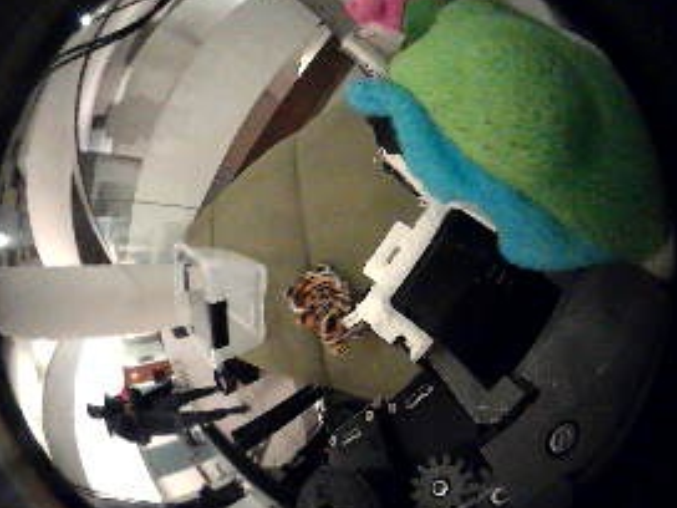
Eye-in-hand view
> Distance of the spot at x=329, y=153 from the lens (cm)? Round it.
42 cm.
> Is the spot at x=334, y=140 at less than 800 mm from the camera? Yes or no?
Yes.
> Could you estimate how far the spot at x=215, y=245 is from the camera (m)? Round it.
0.75 m.
